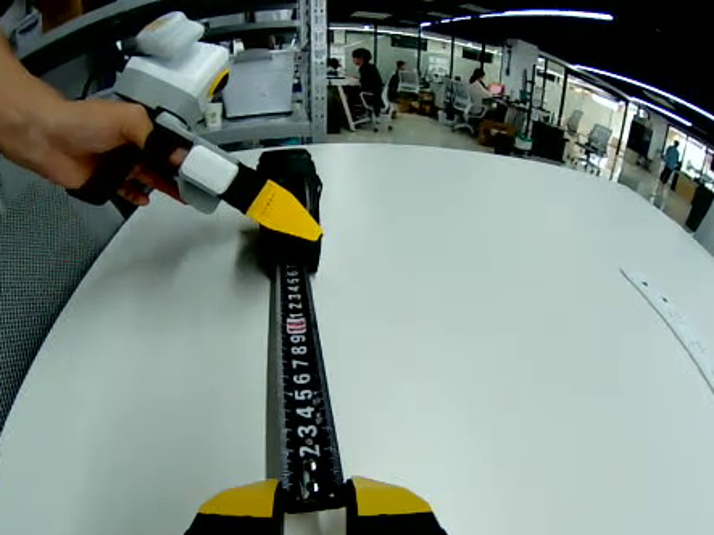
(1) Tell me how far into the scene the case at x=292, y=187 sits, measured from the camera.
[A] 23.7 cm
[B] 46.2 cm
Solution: A
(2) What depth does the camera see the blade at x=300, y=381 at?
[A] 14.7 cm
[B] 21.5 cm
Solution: A
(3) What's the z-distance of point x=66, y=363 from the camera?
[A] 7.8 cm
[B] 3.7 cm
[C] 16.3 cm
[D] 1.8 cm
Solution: C
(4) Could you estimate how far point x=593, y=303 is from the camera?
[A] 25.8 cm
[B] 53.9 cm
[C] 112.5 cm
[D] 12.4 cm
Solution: A
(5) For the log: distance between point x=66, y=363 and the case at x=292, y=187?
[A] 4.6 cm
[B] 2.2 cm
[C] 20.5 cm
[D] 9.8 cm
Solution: C
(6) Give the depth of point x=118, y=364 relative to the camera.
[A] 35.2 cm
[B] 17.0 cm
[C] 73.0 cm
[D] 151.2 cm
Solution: B
